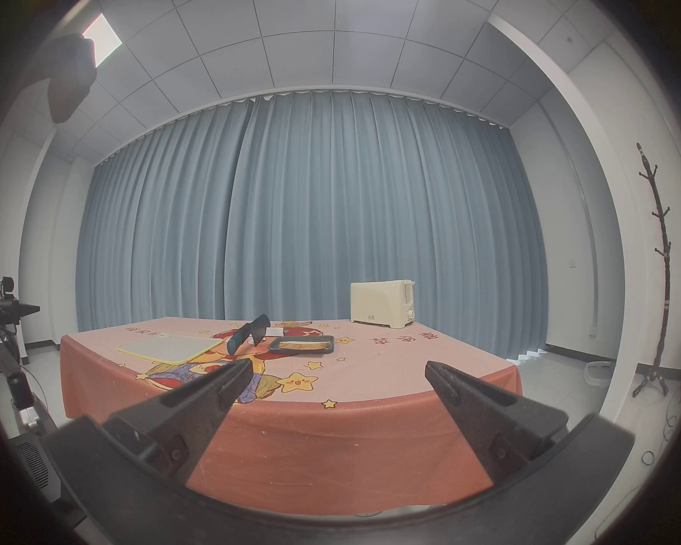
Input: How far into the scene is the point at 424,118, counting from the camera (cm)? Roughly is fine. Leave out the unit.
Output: 145
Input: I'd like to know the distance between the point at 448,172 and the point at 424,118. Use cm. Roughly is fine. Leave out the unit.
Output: 68
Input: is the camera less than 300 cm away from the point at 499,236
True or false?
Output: true
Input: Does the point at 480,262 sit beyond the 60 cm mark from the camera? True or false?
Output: true
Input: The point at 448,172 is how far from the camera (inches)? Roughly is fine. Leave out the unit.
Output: 55
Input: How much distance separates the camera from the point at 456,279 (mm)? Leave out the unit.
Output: 1342
